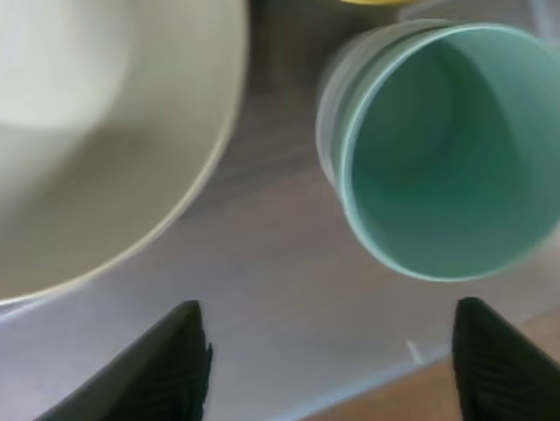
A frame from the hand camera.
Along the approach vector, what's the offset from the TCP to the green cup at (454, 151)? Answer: Around 129 mm.
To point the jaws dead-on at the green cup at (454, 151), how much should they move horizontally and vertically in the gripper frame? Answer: Right by 52 mm; down by 28 mm.
